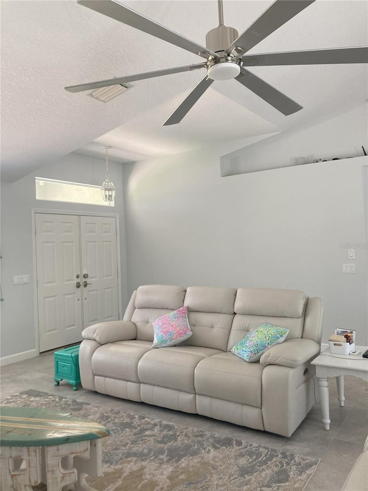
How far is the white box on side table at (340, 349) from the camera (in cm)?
309.2
